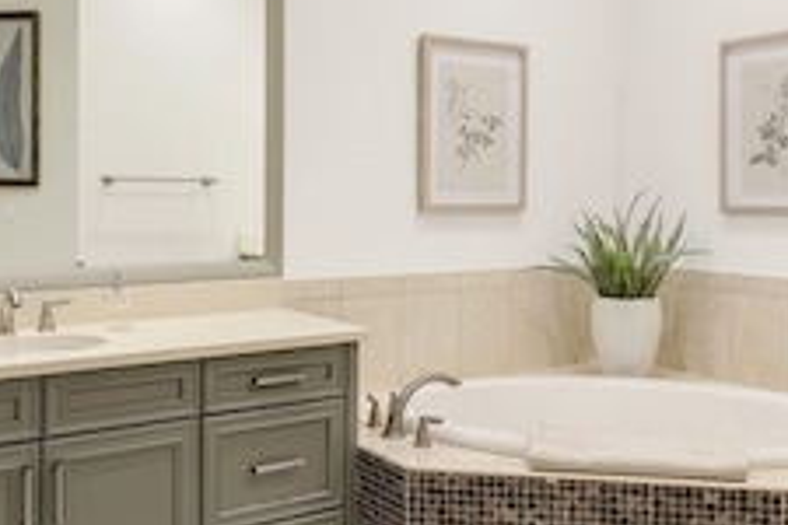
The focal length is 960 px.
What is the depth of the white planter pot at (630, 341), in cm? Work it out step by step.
Opposite edges: (627, 298), (627, 376)
True size: about 29.4 cm
Size in pixels = 376 - 298 = 78 px
Depth = focal length * true size / size in pixels = 960 * 29.4 / 78 = 361.8 cm
